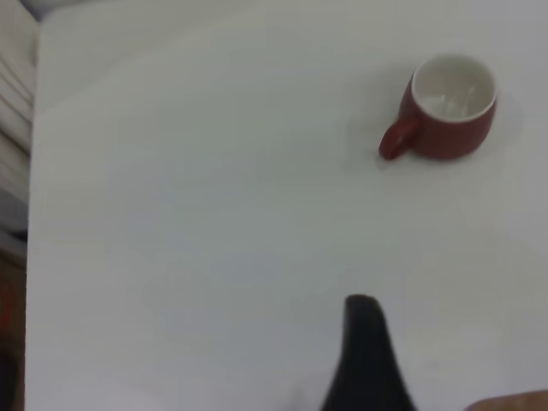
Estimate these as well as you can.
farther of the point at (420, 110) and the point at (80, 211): The point at (80, 211).
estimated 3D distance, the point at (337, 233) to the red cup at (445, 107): 18.4 centimeters.
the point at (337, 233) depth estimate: 55.6 centimeters.
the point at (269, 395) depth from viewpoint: 51.1 centimeters.
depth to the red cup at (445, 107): 57.9 centimeters.
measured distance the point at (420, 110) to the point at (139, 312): 35.2 centimeters.
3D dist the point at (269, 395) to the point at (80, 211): 29.7 centimeters.
